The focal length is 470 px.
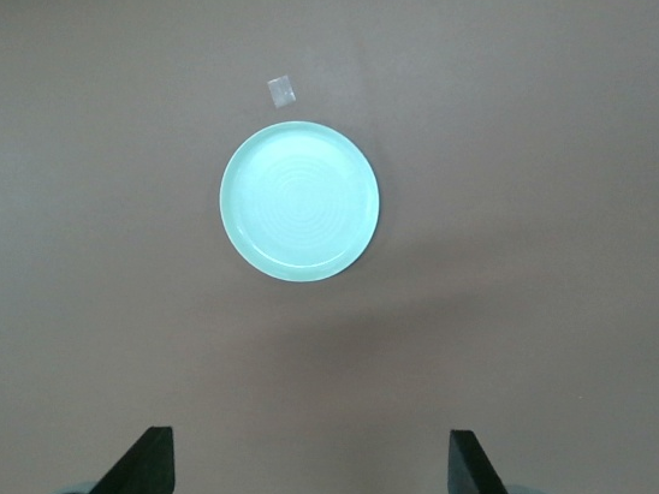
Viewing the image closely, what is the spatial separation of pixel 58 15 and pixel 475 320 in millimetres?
592

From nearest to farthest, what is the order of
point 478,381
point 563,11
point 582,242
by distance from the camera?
1. point 563,11
2. point 582,242
3. point 478,381

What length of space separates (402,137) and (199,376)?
1.286 ft

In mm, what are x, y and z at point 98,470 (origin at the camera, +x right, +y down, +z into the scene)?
(-320, 309, 637)

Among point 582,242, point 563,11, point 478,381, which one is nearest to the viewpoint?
point 563,11

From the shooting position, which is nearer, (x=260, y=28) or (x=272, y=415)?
(x=260, y=28)

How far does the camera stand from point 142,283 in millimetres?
585

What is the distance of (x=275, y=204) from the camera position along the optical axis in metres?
0.558

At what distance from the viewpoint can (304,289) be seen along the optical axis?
0.571 metres

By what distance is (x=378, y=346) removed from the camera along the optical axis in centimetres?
57.3

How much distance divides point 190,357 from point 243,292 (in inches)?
4.48

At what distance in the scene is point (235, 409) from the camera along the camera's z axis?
604 mm

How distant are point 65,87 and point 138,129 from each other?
94mm

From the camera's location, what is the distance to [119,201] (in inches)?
22.40

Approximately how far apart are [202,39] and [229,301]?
30.3 centimetres

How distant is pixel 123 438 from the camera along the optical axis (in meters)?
0.626

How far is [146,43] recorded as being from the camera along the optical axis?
20.93 inches

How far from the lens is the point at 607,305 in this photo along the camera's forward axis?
0.543m

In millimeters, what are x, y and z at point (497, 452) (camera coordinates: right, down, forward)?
(217, 266, 585)

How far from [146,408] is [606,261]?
1.993ft

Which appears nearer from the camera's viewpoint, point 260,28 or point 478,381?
point 260,28

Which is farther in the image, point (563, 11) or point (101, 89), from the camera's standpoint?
point (101, 89)

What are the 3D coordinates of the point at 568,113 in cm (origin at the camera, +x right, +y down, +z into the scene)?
(26.5, -14.8, 51.3)
